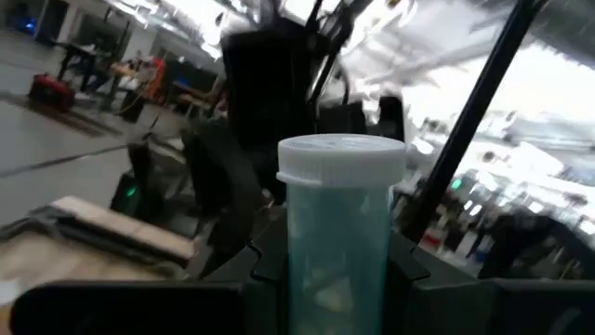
Is it point (403, 306) or point (503, 307) that's farther from the camera?
(A) point (503, 307)
(B) point (403, 306)
B
What's the depth to point (131, 58)?
(A) 225.1 cm
(B) 1021.6 cm
(C) 479.5 cm
(D) 2176.4 cm
C
distance from camera to the pale teal medicine bottle at pixel (339, 243)?
(A) 7.0 cm
(B) 14.0 cm
A
Let me know the depth of point (508, 46).
(A) 61.4 cm
(B) 33.0 cm
(C) 114.1 cm
A
